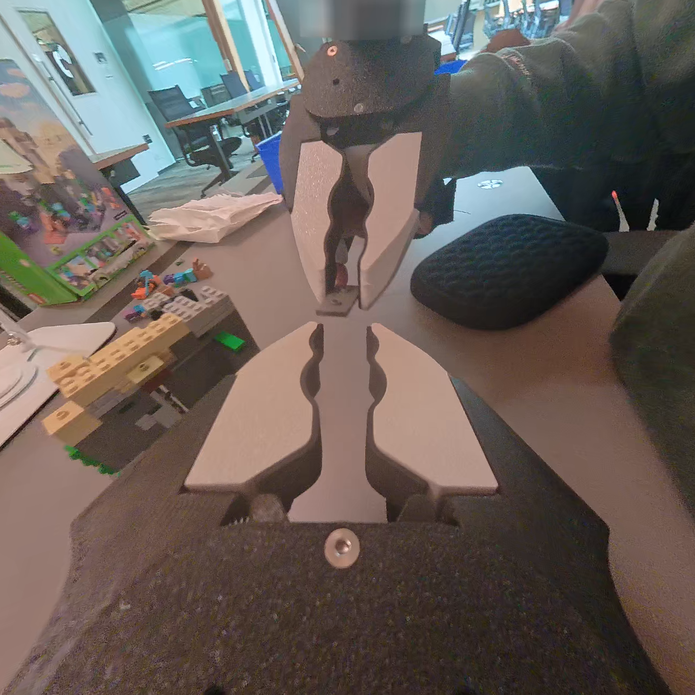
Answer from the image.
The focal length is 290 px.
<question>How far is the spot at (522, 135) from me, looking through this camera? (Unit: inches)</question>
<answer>9.4</answer>
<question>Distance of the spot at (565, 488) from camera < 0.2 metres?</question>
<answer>Yes</answer>
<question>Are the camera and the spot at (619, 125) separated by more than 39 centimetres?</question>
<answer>No</answer>
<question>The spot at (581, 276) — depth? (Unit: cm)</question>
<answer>25.5</answer>
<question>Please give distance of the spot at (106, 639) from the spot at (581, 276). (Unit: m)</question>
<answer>0.337</answer>
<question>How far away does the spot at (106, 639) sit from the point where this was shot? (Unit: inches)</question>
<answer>1.5</answer>
